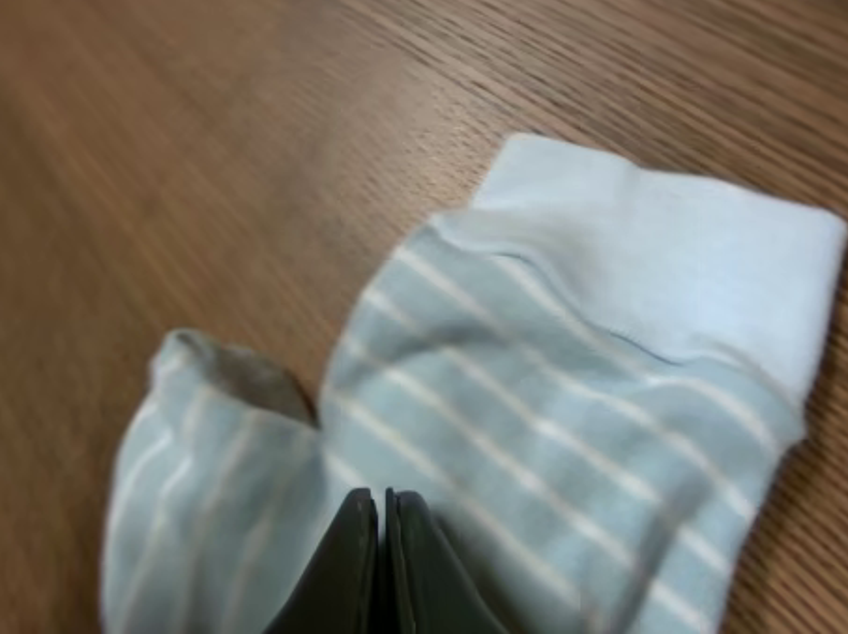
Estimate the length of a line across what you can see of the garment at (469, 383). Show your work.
Physical span ≈ 11.6 cm
Edges: (152, 383), (811, 383)
Apparent span = 811 − 152 = 659 px
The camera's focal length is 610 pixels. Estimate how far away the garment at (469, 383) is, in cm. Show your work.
Distance = focal length × physical span ÷ apparent span = 610 × 11.6 ÷ 659 = 10.7 cm
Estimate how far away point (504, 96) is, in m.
0.14
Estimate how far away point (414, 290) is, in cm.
11.4
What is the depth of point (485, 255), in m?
0.11
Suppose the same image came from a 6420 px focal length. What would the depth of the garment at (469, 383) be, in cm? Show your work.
Distance = focal length × physical span ÷ apparent span = 6420 × 11.6 ÷ 659 = 113.0 cm
